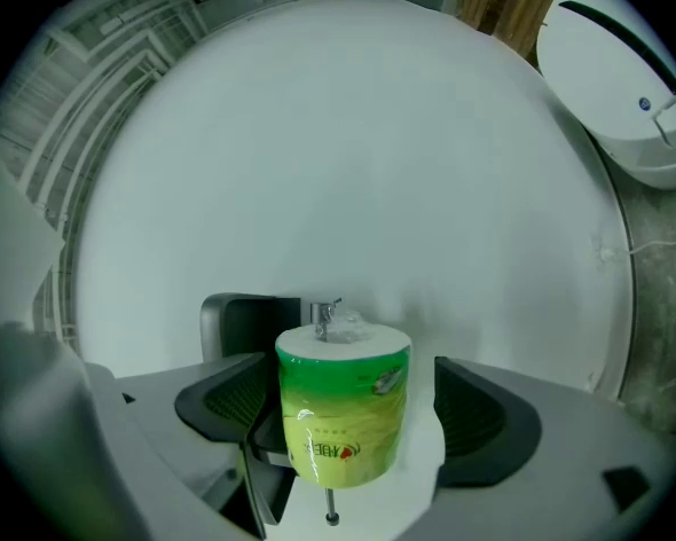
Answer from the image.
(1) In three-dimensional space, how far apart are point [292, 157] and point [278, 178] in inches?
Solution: 1.4 inches or so.
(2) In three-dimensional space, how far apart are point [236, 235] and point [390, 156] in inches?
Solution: 8.7 inches or so.
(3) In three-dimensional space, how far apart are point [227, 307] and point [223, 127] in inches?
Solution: 13.3 inches or so.
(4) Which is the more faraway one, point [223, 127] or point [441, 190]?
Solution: Point [223, 127], I'd say.
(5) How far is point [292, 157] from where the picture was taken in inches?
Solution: That's 8.1 inches.
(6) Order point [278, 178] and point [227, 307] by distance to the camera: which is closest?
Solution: Point [227, 307] is in front.
